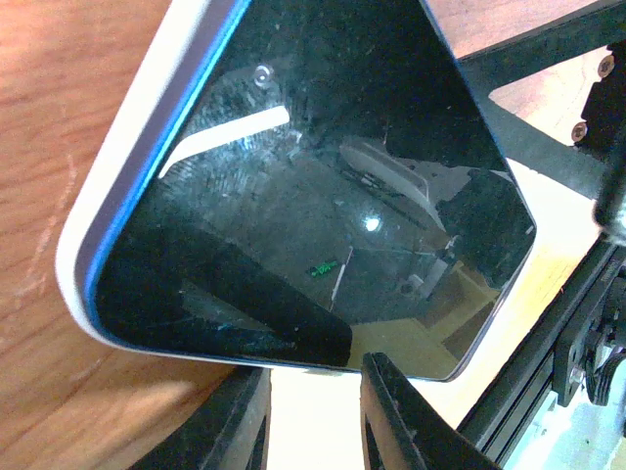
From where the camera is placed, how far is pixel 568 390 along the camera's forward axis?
0.285 m

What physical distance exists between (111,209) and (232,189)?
0.065 ft

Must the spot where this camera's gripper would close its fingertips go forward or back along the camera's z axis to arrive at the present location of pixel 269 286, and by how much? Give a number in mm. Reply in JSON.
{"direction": "back", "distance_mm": 17}

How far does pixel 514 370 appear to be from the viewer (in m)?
0.233

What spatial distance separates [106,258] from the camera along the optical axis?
6.1cm

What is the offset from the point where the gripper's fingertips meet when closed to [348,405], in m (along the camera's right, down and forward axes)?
(0.012, 0.022, 0.032)

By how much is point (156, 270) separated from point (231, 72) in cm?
3.5

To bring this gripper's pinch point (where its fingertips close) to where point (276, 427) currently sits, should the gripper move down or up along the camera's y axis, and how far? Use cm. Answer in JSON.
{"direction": "down", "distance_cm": 1.9}

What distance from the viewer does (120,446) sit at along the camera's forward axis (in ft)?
0.256

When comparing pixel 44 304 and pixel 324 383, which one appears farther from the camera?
pixel 324 383

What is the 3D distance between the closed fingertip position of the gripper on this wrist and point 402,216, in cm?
4.5

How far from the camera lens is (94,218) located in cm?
6.2

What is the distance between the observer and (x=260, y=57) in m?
0.064

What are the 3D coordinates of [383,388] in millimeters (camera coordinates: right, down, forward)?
(14, 29, 72)

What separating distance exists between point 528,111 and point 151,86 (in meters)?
0.165

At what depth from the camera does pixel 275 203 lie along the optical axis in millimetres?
74

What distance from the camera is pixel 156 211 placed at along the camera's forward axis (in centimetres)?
6.2

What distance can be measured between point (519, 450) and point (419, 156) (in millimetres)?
269

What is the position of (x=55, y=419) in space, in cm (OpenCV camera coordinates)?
(-4.6, 3.3, 6.9)

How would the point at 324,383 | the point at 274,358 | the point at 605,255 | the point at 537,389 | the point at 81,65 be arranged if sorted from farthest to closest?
the point at 605,255 → the point at 537,389 → the point at 324,383 → the point at 274,358 → the point at 81,65

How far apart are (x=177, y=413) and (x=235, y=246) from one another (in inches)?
1.71

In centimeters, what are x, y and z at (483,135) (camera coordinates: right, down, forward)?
(5.1, -3.0, 11.3)

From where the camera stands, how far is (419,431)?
0.188 feet

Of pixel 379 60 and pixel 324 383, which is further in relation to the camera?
pixel 324 383

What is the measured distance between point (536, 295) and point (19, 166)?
0.833 ft

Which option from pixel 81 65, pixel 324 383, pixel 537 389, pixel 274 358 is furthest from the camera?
pixel 537 389
